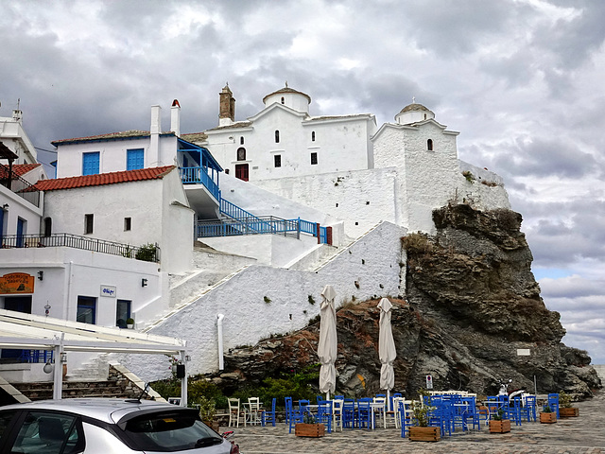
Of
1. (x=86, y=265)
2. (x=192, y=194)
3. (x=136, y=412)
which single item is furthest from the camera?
(x=192, y=194)

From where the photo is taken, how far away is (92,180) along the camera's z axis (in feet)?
78.2

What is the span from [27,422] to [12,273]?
14.2 metres

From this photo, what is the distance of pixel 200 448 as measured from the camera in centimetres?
557

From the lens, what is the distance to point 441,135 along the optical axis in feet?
121

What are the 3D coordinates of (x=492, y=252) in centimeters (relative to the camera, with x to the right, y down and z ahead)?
(1011, 133, 3441)

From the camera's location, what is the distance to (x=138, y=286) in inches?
802

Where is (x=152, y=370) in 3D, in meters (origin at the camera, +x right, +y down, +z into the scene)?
(-4.19, 4.00, 18.12)

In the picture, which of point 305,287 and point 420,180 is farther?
point 420,180

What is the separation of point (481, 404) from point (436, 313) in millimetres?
12902

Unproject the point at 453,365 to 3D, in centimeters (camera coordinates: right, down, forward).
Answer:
(664, 609, 2853)

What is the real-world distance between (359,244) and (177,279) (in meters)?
9.72

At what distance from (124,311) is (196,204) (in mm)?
11291

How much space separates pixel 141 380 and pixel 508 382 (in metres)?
19.6

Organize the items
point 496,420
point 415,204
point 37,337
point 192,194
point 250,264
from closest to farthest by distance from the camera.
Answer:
point 37,337
point 496,420
point 250,264
point 192,194
point 415,204

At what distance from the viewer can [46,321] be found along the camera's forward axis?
12.6 m

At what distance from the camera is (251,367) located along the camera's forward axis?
2047 centimetres

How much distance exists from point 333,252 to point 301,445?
1644 cm

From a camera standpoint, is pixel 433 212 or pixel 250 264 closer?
pixel 250 264

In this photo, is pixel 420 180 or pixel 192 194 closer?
pixel 192 194

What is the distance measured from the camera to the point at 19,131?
3969 centimetres

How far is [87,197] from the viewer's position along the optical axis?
77.1ft

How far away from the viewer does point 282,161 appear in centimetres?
4094
